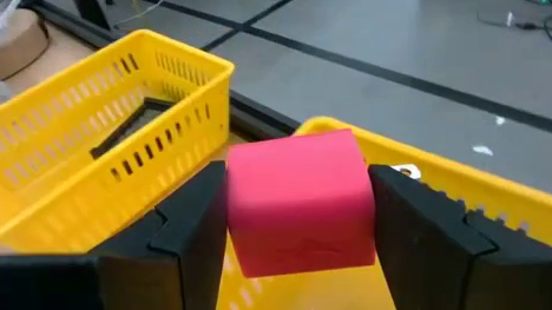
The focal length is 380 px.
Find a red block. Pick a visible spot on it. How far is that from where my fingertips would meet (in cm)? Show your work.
Where the fingertips would meet: at (295, 176), depth ≈ 10.9 cm
Red block: at (300, 188), depth ≈ 10.1 cm
Ahead = object depth - fingertip depth = 10.1 - 10.9 = -0.8 cm
Right of the fingertips ≈ 0.0 cm
Down from the fingertips ≈ 0.2 cm
Distance = √(ahead² + right² + down²) = √((-0.8)² + 0.0² + 0.2²) = 0.8 cm
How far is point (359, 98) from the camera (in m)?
1.616
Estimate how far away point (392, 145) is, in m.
0.159
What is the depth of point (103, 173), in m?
0.188
